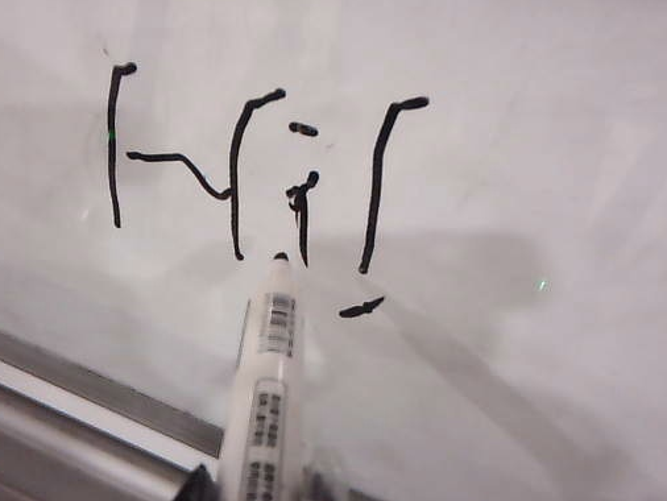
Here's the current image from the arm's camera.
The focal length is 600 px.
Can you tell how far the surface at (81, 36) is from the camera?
I'd say 198 millimeters.
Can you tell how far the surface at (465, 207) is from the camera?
I'd say 181 millimeters.
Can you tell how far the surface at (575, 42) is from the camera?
I'd say 153 millimeters.
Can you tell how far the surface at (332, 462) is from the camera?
I'd say 250 millimeters.
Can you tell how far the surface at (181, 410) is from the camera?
I'd say 268 millimeters.
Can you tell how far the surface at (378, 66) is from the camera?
I'd say 171 millimeters.
